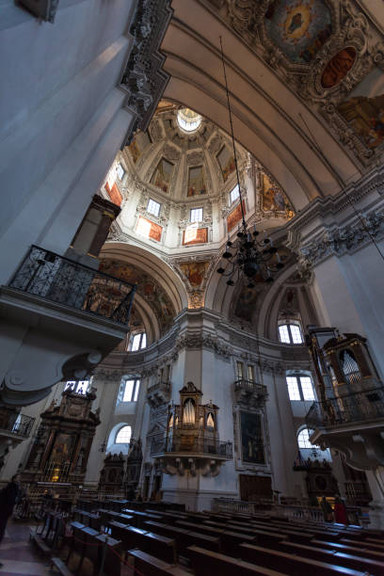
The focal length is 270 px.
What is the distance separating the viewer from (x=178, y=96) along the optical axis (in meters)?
10.9

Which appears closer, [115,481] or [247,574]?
[247,574]

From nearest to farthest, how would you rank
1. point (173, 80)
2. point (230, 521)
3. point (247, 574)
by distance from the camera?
1. point (247, 574)
2. point (230, 521)
3. point (173, 80)

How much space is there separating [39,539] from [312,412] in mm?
6226

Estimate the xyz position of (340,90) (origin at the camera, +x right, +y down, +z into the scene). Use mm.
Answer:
(5069, -6743, 9070)

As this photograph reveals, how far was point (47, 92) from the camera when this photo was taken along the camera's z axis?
325 cm

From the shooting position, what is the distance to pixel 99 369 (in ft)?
56.2

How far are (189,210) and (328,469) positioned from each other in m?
16.6

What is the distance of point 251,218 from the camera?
1415 centimetres

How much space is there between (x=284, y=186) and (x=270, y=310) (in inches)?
340

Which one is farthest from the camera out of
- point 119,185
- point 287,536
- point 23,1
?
point 119,185

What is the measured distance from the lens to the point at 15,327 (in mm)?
3182

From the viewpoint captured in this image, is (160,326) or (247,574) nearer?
(247,574)

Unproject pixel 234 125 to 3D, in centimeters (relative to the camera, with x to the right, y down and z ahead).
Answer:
(186, -706, 1154)

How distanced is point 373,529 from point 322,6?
13881 millimetres

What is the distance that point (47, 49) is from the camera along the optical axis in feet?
9.45

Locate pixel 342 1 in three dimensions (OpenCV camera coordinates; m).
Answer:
(4.47, -8.54, 7.90)

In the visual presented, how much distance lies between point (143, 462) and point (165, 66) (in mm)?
17042

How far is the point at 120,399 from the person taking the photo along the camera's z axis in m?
16.7

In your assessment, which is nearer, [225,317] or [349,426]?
[349,426]

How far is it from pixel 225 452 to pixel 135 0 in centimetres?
1438

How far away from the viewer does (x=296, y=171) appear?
10.5 metres

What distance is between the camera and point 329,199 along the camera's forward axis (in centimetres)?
918
